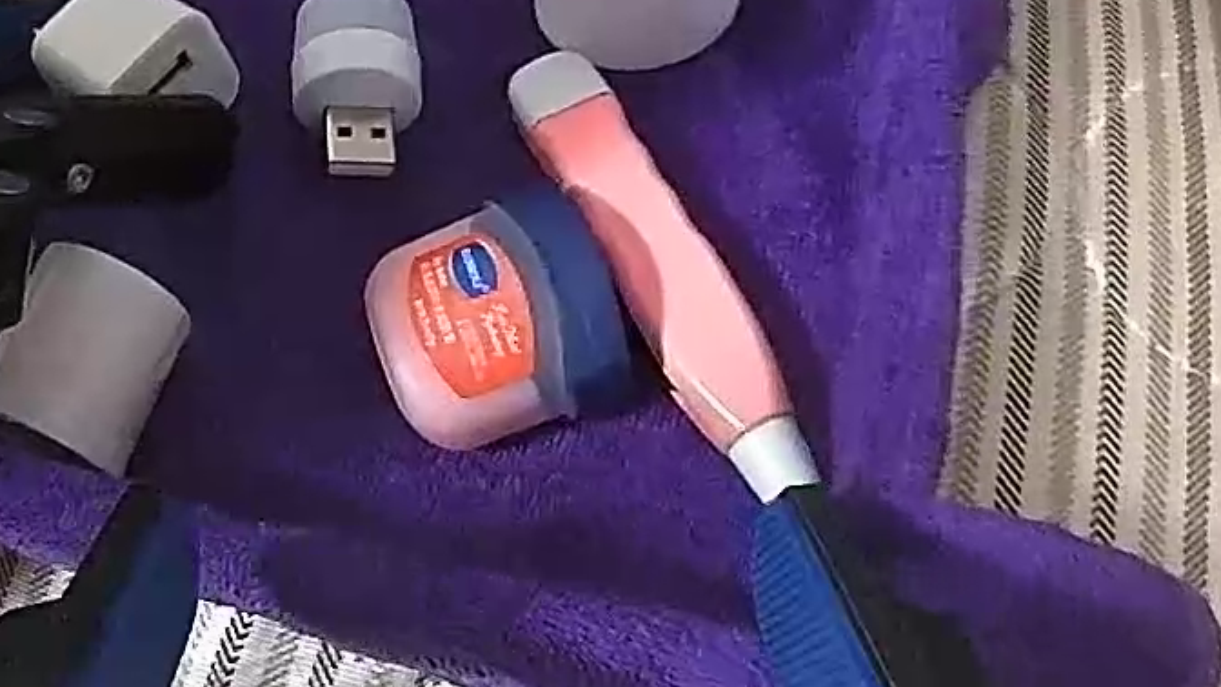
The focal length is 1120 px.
When the wrist drifts right in the image from above the pink tube, is it going away from or toward the white cylinder cap at x=86, y=358? Away from
In a mirrored copy of this image, which would be further left, the pink tube or the white cylinder cap at x=86, y=358? The pink tube
